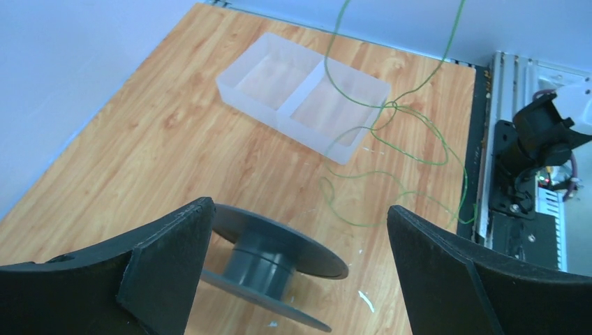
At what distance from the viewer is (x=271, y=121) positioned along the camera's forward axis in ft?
1.861

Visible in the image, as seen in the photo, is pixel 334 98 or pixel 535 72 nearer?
pixel 334 98

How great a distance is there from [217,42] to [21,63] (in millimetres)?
365

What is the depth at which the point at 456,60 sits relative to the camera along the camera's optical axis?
74.6 cm

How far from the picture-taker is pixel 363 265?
0.459m

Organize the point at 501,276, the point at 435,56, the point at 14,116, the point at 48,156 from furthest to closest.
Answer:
the point at 435,56 → the point at 48,156 → the point at 14,116 → the point at 501,276

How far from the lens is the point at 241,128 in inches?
22.94

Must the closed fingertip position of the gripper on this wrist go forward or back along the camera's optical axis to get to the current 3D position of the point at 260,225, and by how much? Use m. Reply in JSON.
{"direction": "forward", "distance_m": 0.153}

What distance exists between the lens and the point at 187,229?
0.117m

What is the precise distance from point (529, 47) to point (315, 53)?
19.06 inches

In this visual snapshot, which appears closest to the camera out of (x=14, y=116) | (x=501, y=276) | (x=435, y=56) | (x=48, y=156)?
(x=501, y=276)

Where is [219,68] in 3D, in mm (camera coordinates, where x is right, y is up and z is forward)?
(-180, 224, 661)

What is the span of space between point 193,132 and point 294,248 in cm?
35.8

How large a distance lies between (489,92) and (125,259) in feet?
2.479

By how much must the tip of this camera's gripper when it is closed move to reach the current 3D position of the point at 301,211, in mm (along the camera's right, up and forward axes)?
(2, -50, 352)

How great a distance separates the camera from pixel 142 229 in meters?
0.100

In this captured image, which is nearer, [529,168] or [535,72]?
[529,168]

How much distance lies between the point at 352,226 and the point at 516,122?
29.9 cm

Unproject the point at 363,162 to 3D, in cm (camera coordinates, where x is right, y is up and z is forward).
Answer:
(11.2, 1.5, 54.8)

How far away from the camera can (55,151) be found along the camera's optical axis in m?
0.546

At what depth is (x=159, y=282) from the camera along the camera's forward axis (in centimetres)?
9.5

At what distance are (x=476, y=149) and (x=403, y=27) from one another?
1.174 feet

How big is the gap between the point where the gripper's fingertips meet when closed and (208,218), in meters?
0.044

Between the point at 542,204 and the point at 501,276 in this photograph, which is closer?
the point at 501,276

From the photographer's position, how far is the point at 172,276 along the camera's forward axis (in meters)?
0.105

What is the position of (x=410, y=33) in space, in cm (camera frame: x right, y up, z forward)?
(26.7, 33.7, 73.4)

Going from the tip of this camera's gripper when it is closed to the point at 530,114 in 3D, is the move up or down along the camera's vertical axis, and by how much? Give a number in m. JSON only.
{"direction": "up", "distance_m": 0.101}
